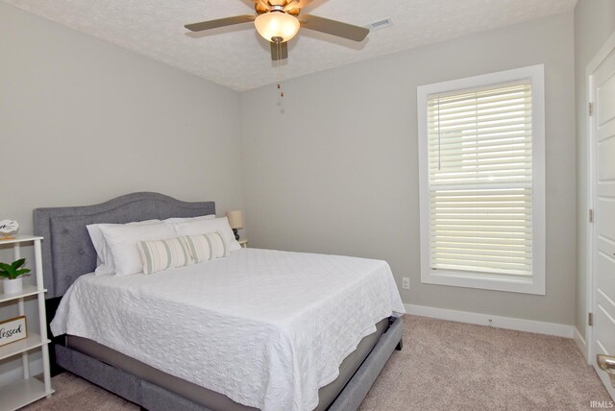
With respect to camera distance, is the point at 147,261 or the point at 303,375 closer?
the point at 303,375

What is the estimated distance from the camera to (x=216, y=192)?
13.7ft

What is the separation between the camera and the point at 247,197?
4609mm

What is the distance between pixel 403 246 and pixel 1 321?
345 cm

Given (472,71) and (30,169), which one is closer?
(30,169)

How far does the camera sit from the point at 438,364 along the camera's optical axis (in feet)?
8.09

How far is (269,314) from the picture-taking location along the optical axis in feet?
5.33

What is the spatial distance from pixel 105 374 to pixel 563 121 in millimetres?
4049

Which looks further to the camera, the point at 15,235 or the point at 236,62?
the point at 236,62

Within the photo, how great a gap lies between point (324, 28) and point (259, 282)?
176 centimetres

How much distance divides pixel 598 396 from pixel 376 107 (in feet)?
9.77

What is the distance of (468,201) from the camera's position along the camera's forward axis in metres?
3.22

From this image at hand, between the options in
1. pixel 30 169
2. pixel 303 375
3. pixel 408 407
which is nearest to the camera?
pixel 303 375

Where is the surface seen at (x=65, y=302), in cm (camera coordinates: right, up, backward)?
(-185, -74, -248)

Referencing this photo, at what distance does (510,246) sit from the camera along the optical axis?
3051 mm

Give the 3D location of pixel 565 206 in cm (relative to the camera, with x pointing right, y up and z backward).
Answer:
(223, -1, -281)

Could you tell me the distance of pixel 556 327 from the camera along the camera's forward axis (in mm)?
2875

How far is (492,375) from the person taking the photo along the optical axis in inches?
90.5

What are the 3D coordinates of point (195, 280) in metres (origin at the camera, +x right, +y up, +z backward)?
(-0.79, -0.53, -2.29)

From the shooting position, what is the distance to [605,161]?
7.02ft

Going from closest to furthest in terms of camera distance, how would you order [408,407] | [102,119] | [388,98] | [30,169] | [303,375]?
[303,375] < [408,407] < [30,169] < [102,119] < [388,98]

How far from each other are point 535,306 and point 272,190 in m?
3.14

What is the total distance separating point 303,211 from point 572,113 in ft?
9.29
